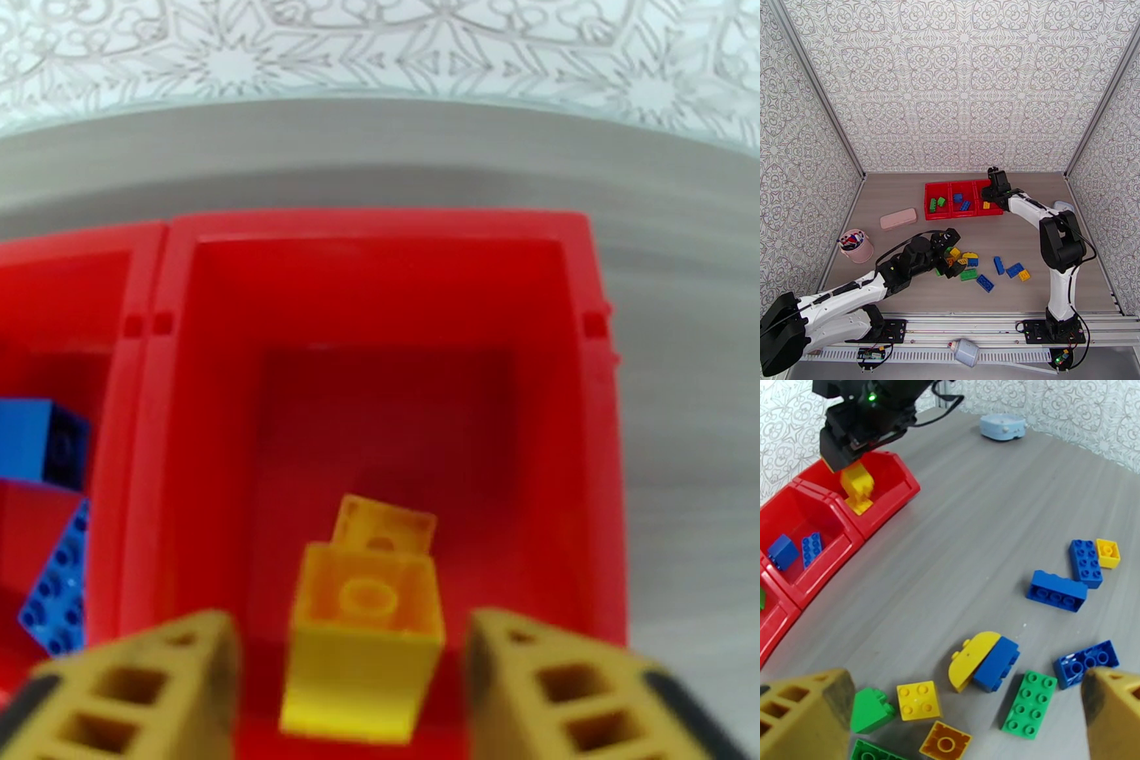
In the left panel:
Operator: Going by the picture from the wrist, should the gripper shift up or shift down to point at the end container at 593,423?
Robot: Up
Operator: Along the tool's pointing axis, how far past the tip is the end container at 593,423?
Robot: About 1.7 inches
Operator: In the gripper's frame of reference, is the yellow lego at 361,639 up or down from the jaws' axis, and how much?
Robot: 0.1 inches down
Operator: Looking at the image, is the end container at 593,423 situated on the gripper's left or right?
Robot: Right
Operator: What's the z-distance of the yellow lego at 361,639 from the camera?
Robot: About 3.6 inches
